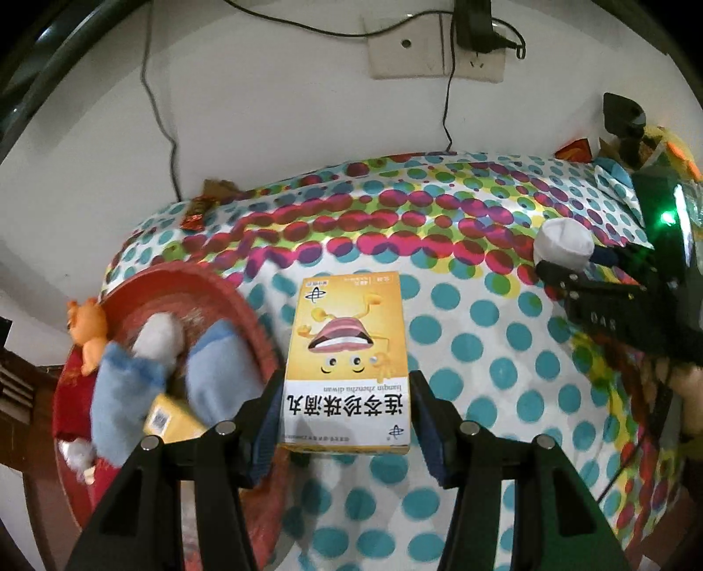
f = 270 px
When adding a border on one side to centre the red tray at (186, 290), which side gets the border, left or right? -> left
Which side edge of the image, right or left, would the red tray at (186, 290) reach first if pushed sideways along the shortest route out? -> left
